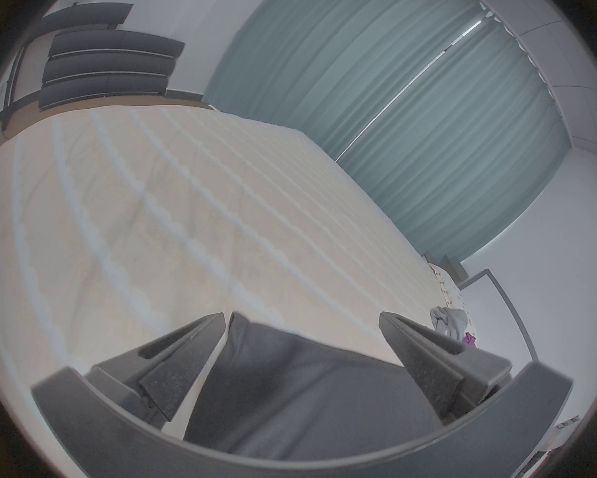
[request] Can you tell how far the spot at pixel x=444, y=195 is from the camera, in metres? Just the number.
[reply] 1.159
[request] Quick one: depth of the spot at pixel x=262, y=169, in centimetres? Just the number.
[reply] 36.5
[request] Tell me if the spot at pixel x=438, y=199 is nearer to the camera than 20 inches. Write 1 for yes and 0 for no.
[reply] 0
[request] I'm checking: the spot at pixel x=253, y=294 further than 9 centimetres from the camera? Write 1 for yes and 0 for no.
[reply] 1
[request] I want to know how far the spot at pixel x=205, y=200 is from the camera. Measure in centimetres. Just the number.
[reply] 21.3
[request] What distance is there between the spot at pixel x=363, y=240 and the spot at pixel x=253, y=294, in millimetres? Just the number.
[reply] 396
